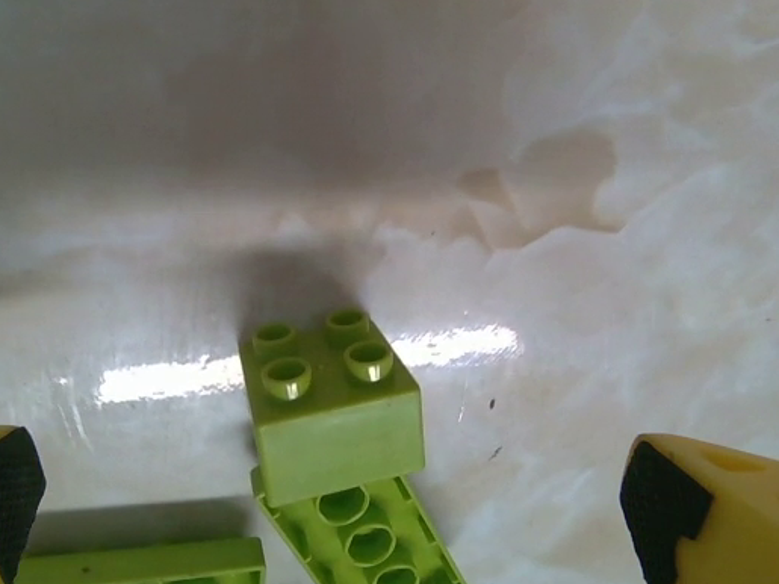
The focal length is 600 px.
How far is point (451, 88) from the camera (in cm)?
12.7
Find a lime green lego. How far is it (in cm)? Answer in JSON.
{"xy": [336, 403], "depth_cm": 10.9}
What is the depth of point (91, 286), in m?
0.123
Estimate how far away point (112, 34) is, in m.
0.109
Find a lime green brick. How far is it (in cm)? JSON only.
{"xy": [366, 540], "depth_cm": 14.8}
